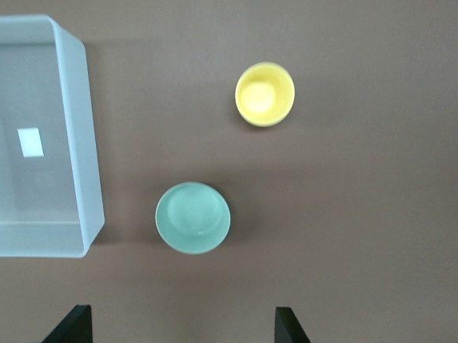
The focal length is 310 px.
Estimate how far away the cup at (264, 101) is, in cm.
44.6
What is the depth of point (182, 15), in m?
0.46
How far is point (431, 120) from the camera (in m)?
0.49
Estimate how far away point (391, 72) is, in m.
0.47
